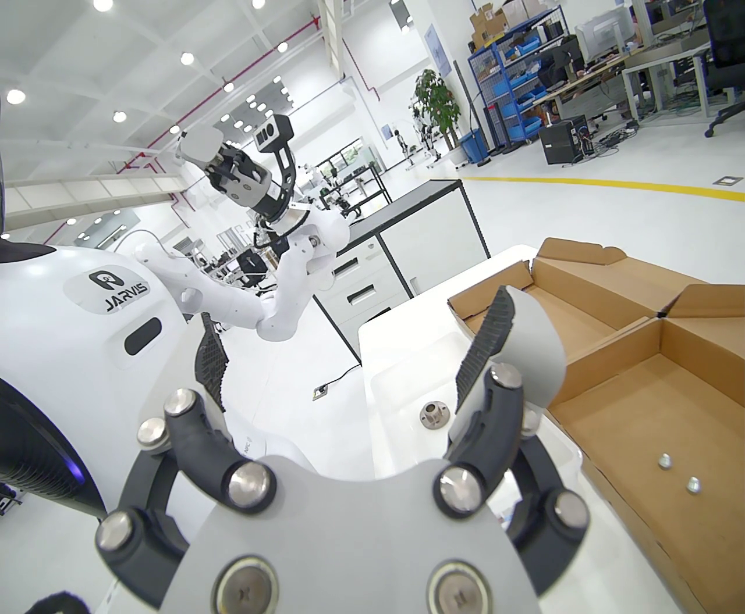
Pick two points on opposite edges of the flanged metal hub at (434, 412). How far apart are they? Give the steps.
Actual size ≈ 4.8 cm
Edges: (434, 401), (434, 429)
Apparent size = 429 − 401 = 28 px
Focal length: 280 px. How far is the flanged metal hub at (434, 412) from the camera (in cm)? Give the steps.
Depth = focal length × actual size / apparent size = 280 × 4.8 / 28 = 48.0 cm
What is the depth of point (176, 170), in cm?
622.0
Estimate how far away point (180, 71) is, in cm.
442.9
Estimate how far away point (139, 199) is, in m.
5.681
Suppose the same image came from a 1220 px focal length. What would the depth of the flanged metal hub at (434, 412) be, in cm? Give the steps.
Depth = focal length × actual size / apparent size = 1220 × 4.8 / 28 = 209.1 cm
